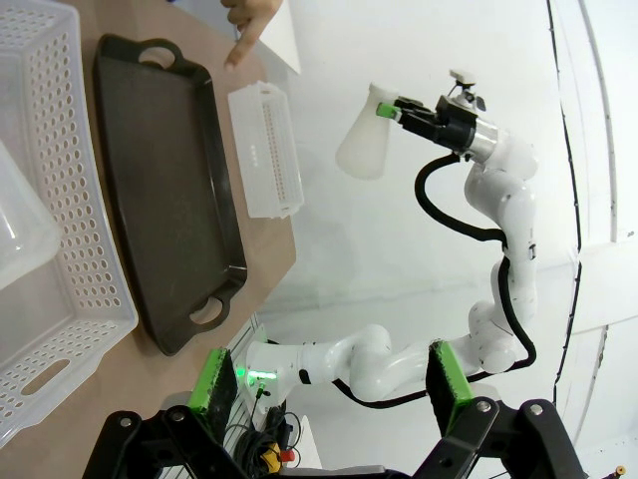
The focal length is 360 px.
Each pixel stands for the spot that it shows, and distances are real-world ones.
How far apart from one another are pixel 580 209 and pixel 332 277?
1303mm

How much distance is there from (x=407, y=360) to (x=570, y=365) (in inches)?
57.64

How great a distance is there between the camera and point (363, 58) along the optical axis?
4.873ft

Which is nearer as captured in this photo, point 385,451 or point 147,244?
point 147,244

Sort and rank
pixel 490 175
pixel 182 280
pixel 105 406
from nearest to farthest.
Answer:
pixel 105 406
pixel 182 280
pixel 490 175

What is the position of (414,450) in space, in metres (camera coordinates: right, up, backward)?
(0.588, -1.273, -1.928)

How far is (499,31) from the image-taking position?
1.312 meters

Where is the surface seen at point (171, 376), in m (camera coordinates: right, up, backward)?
(-0.193, -0.174, -0.427)

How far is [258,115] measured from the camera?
0.681 metres

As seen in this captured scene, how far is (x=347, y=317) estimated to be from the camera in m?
1.834

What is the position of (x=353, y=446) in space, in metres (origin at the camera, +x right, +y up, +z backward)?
(0.213, -1.252, -1.993)

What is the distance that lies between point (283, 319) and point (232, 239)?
132.2 centimetres

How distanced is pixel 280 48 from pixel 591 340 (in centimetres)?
210.5

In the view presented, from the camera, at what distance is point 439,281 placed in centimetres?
170.1

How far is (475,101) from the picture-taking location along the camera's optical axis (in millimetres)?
581

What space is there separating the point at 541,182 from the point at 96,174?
172.5 centimetres

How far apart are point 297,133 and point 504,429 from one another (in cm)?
165.4

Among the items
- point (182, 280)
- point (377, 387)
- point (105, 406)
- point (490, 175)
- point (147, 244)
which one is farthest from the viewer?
point (377, 387)

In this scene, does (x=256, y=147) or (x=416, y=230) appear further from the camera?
(x=416, y=230)

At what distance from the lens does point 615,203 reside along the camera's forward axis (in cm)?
136.9

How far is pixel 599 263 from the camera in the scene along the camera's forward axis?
1.449 metres

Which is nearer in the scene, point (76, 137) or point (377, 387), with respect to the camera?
point (76, 137)

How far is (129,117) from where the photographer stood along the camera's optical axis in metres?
0.392
